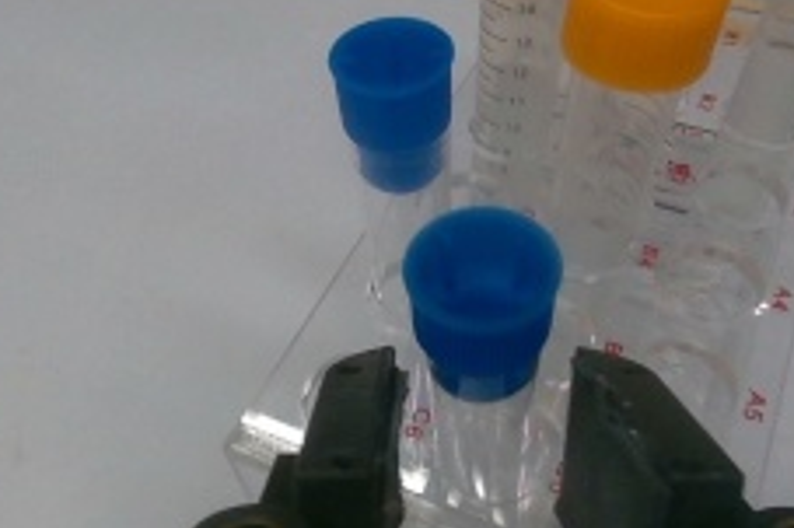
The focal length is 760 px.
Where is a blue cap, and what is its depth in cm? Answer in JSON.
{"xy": [484, 264], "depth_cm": 7.0}
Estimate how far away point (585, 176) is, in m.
0.124
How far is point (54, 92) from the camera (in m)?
0.287
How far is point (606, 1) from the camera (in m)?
0.098
